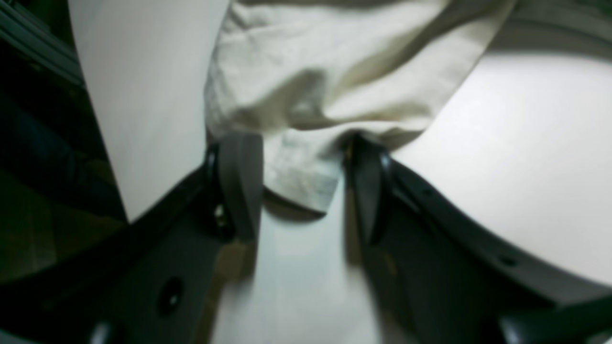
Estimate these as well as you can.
From where the picture was taken, point 388,134 is about 5.0 inches away.
From where the picture was taken, the t-shirt at pixel 334,71 is about 5.1 inches away.
From where the picture was taken, point 154,186 is about 6.6 inches away.
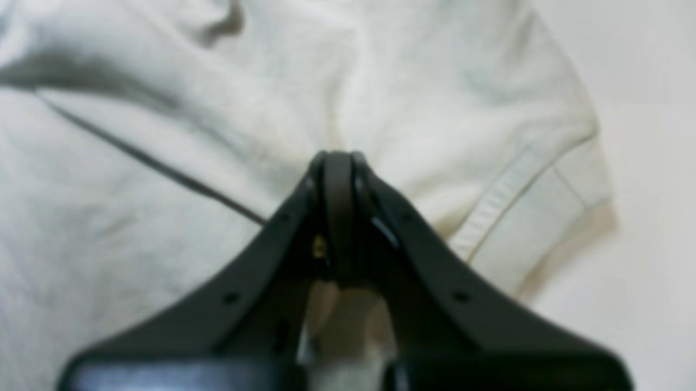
From where the picture was taken, point 509,332 is about 2.1 inches away.
From where the picture was taken, point 191,317 is about 2.2 inches away.
From where the picture was taken, point 449,288 is about 2.4 inches away.
